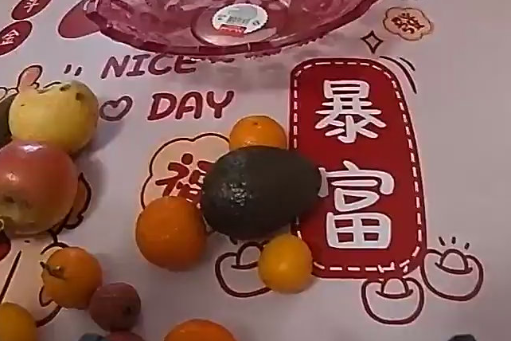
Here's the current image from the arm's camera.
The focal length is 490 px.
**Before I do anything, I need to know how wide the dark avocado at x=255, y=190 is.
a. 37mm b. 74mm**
b. 74mm

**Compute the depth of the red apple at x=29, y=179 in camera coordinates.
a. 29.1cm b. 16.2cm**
a. 29.1cm

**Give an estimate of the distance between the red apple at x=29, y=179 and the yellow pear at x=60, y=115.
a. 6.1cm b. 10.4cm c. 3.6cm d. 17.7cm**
a. 6.1cm

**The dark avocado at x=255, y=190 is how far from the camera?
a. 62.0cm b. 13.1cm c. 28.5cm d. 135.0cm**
c. 28.5cm

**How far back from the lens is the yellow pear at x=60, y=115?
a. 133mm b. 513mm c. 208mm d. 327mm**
d. 327mm

